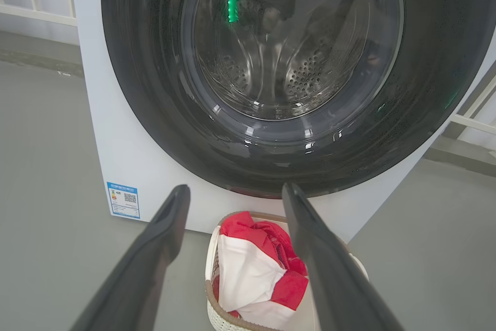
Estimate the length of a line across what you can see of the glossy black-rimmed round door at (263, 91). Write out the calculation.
Physical span ≈ 47.4 cm
Opposite edges: (123, 91), (465, 91)
Apparent span = 465 − 123 = 342 px
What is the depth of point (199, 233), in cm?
58.5
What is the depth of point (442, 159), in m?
1.310
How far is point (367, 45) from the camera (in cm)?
33.0
